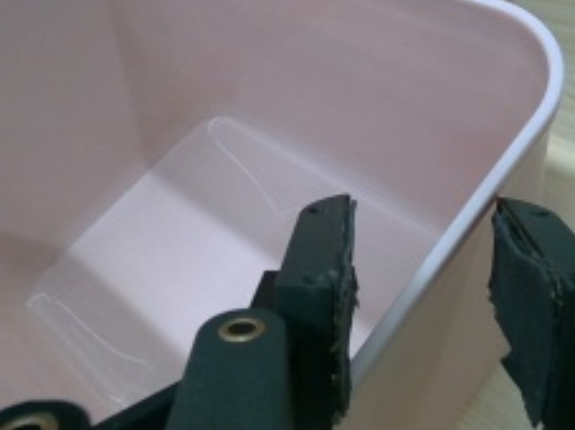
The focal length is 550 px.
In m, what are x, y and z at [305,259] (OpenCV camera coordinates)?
(0.003, 0.006, 0.078)

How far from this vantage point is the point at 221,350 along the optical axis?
0.216ft

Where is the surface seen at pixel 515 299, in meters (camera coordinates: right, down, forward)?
(0.034, 0.013, 0.079)

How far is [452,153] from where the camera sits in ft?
0.593

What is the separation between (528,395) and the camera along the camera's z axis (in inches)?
2.99

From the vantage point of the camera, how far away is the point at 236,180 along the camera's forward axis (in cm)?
28.7

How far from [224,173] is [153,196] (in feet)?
0.128

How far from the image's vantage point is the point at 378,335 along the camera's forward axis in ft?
0.256

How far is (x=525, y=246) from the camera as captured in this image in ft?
0.256

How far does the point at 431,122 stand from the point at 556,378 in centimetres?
12.0

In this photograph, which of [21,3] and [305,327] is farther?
[21,3]

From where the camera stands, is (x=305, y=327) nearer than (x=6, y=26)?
Yes

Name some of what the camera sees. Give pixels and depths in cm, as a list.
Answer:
- box [31,132]: 26.0 cm

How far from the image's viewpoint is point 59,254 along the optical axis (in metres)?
0.295

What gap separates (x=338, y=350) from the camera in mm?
72

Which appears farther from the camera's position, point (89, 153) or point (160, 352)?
point (89, 153)

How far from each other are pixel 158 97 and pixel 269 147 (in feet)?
0.201

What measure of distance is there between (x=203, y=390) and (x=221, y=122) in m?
0.258
